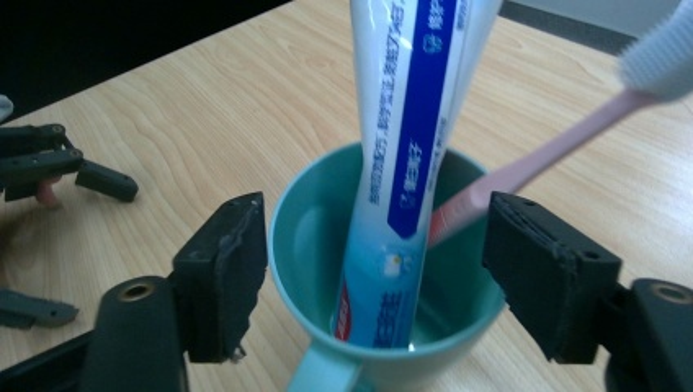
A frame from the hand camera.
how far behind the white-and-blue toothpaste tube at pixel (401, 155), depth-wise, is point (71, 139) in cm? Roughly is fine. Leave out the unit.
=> 23
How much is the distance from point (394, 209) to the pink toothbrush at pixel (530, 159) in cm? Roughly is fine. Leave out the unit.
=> 5
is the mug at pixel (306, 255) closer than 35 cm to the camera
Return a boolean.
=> true
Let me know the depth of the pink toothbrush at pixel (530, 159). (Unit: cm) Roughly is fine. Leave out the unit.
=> 11
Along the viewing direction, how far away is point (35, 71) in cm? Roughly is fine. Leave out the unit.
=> 54
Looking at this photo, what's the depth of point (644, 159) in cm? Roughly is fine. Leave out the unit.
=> 25
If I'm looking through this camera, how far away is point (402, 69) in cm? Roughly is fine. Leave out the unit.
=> 11
